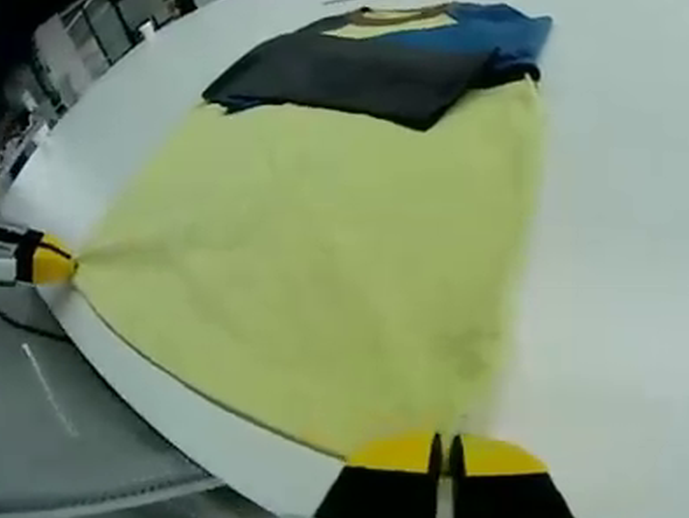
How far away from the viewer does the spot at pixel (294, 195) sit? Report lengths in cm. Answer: ~20.0 cm
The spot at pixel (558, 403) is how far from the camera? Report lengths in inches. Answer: ~4.2 in
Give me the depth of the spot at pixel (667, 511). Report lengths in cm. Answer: ~6.7 cm
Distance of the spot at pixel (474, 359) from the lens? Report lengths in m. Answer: ~0.121 m
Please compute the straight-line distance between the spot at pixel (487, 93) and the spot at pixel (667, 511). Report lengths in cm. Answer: ~23.9 cm
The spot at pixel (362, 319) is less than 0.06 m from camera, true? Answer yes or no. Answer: no
